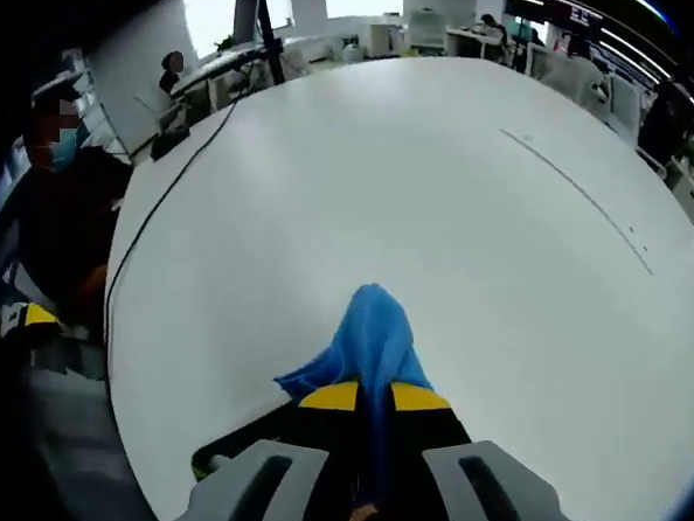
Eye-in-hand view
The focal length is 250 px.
- depth reading for the point at x=529, y=110 (meters): 0.31
- estimated depth of the point at x=549, y=339 (meters): 0.12
- camera-to-point at x=449, y=277 distance (meters): 0.15
- the point at x=401, y=356 camera distance (meters): 0.11
- the point at x=318, y=290 depth value (meters): 0.16
